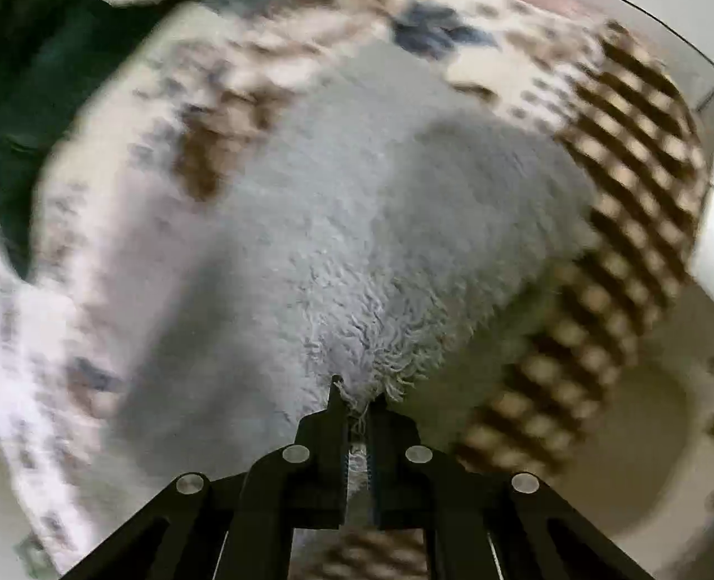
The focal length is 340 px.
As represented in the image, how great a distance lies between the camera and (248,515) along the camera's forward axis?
0.054 metres

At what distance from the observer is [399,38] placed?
0.829 feet

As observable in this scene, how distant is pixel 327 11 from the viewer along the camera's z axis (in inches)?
11.09

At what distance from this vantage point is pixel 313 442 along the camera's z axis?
0.279 ft

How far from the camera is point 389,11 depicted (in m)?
0.260

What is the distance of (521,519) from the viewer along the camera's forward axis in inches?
1.93

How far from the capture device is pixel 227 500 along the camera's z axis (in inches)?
2.44

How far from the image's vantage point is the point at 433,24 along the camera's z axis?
244 mm
